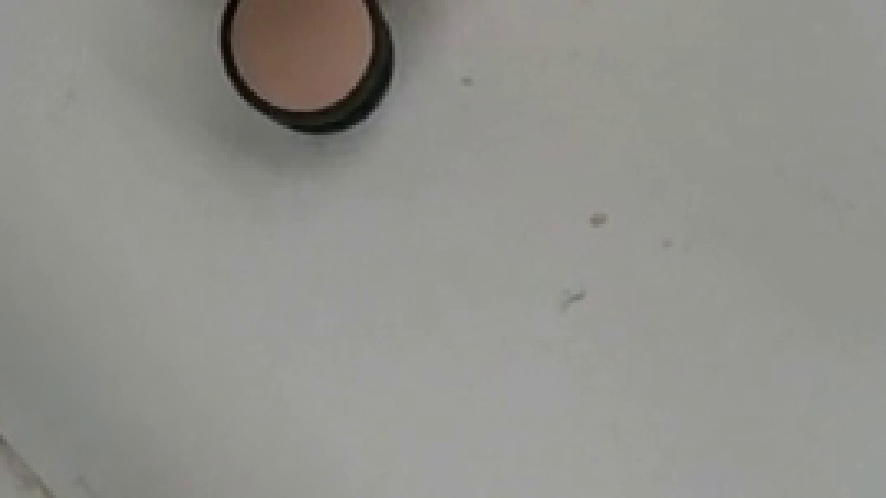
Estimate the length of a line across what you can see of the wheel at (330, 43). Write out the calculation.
Actual span ≈ 5.4 cm
Edge pixels: (225, 67), (389, 31)
Span in the image = √((389 - 225)² + (67 - 31)²) = 168 px
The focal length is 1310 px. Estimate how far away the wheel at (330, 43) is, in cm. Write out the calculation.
Distance = focal length · actual span / span in the image = 1310 · 5.4 / 168 = 42.1 cm
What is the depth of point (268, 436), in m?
0.463
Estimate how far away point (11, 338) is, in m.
0.505
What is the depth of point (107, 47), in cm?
50.5
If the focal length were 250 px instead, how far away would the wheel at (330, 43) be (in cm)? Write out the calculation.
Distance = focal length · actual span / span in the image = 250 · 5.4 / 168 = 8.0 cm
